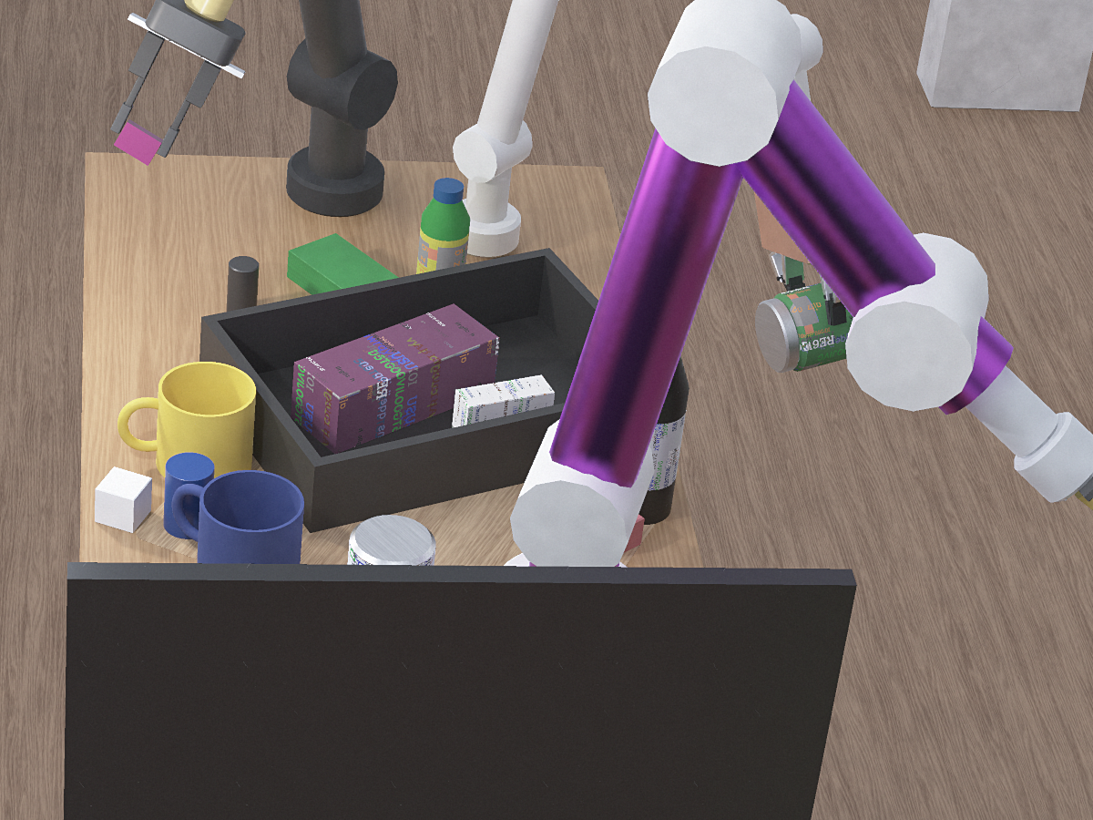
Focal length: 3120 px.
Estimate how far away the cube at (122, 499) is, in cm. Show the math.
Real size: about 5.5 cm
Endpoints: (94, 491), (150, 508)
Size in the image = sqrt((150 - 94)^2 + (508 - 491)^2) = 59 px
Distance from the camera = focal length * real size / size in the image = 3120 * 5.5 / 59 = 290.8 cm
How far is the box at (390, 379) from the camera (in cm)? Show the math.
Real size: about 21.6 cm
Endpoints: (290, 417), (499, 338)
Size in the image = sqrt((499 - 290)^2 + (417 - 338)^2) = 223 px
Distance from the camera = focal length * real size / size in the image = 3120 * 21.6 / 223 = 302.2 cm
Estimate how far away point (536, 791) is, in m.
2.436
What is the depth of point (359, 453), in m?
2.831
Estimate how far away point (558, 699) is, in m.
2.384
